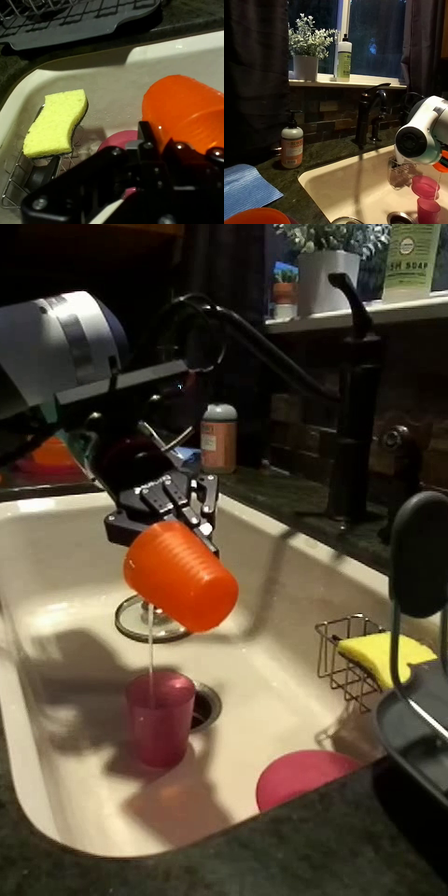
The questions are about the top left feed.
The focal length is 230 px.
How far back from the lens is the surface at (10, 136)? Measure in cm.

Approx. 32.4 centimeters

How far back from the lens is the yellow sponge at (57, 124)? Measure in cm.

Approx. 32.5 centimeters

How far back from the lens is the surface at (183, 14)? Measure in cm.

Approx. 37.5 centimeters

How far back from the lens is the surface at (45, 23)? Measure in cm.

Approx. 41.7 centimeters

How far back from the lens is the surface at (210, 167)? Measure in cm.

Approx. 10.1 centimeters

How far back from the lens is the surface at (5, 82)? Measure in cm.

Approx. 35.3 centimeters

